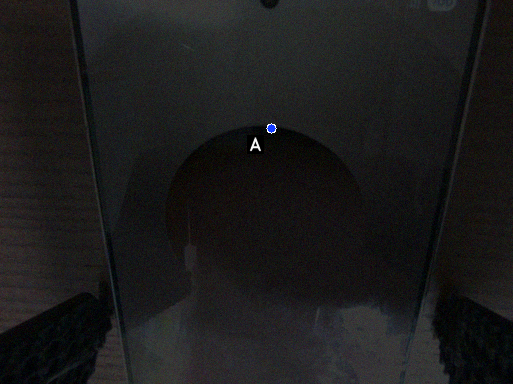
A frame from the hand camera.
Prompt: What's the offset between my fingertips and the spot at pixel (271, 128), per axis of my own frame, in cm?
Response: 0.0 right, 5.2 up, 0.1 forward

